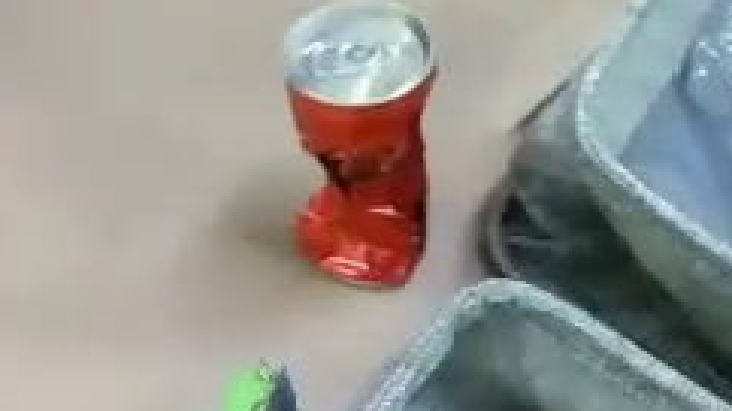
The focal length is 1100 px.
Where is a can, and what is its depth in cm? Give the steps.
Position in the image: (355, 52)
Endpoints: (303, 143), (421, 143)
Span in the image = 421 - 303 = 118 px
True span ≈ 4.2 cm
Distance from the camera = focal length · true span / span in the image = 1100 · 4.2 / 118 = 39.2 cm
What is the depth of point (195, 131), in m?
0.480
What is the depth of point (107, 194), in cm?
44.9
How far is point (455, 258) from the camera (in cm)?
47.1
